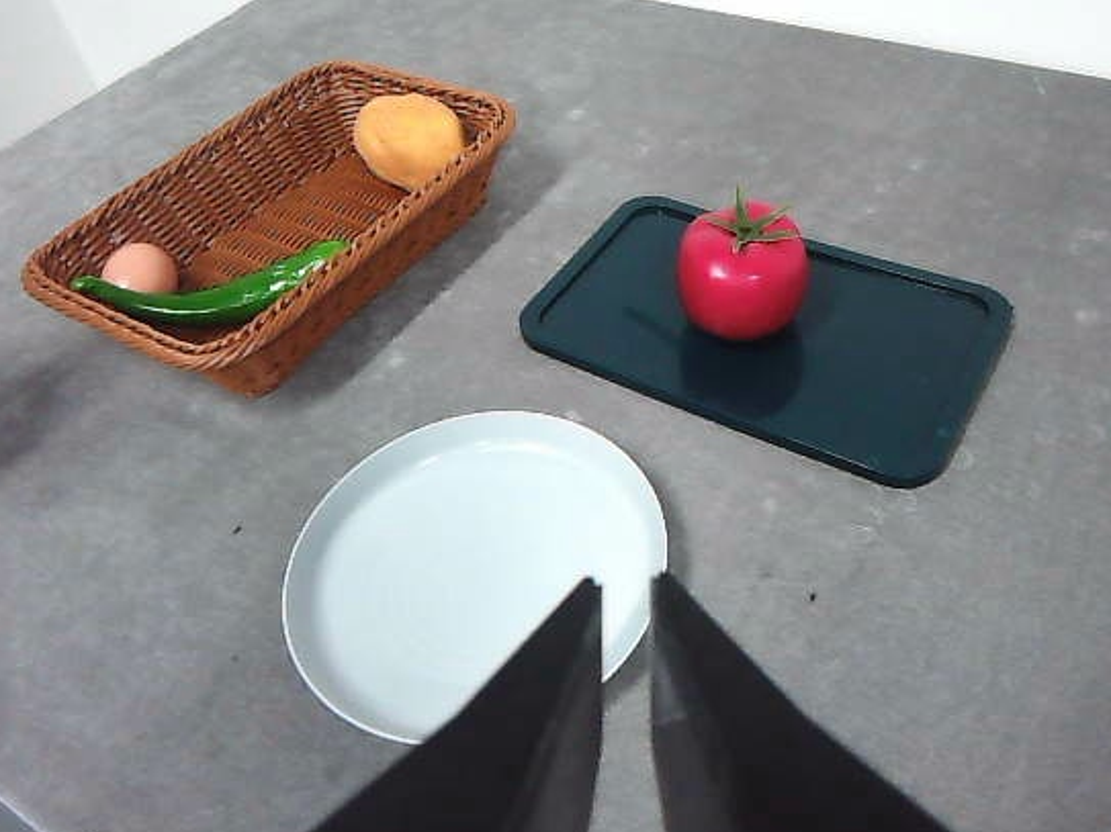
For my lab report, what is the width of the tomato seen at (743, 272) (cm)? Something like 7 cm.
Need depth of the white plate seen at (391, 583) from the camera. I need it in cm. 46 cm, roughly.
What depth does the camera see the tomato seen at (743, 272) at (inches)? 20 in.
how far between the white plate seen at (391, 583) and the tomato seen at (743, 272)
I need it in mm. Just about 245 mm.
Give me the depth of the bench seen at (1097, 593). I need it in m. The camera is 0.43 m from the bench seen at (1097, 593).
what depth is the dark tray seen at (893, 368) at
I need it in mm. Roughly 524 mm from the viewpoint.
